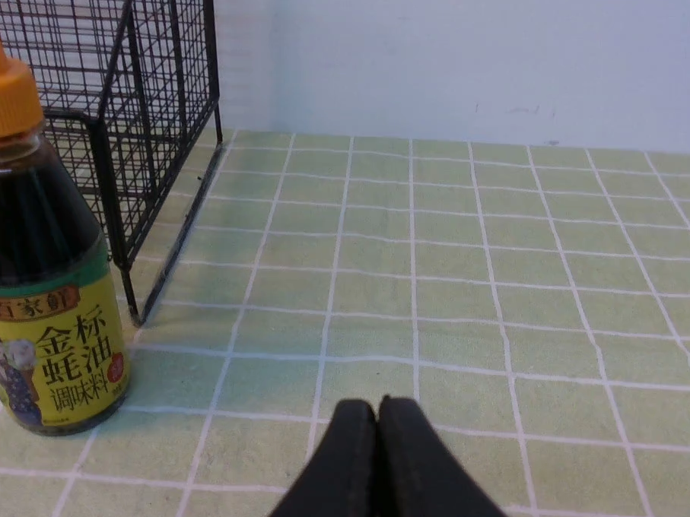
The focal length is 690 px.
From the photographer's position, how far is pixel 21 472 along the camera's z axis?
29.7 centimetres

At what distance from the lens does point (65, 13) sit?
545 mm

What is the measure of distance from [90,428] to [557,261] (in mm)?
302

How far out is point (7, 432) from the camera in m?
0.314

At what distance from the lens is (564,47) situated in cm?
55.5

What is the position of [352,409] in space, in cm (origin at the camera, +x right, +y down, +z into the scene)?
(0.1, 2.4, 11.0)

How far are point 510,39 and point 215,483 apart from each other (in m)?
0.418

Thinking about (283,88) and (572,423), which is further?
(283,88)

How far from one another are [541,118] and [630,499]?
37.1cm

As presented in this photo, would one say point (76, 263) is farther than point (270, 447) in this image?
No

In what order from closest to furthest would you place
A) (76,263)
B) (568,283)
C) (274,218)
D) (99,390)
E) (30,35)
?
(76,263) < (99,390) < (568,283) < (274,218) < (30,35)

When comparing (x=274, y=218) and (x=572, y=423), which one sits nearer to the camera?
(x=572, y=423)

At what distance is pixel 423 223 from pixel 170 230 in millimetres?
174

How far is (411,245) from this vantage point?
0.464 meters

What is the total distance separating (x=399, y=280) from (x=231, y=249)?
0.363 feet

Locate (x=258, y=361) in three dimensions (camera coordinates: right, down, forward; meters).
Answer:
(-0.045, 0.054, 0.361)

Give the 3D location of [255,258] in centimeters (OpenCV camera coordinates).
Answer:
(-5.7, 0.0, 44.1)

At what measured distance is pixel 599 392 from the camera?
355mm

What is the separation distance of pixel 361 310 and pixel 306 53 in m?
0.259

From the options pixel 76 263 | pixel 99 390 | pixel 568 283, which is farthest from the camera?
pixel 568 283

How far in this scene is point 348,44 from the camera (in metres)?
0.560

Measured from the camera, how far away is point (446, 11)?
54.2 cm

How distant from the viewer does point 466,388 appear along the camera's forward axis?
0.352m
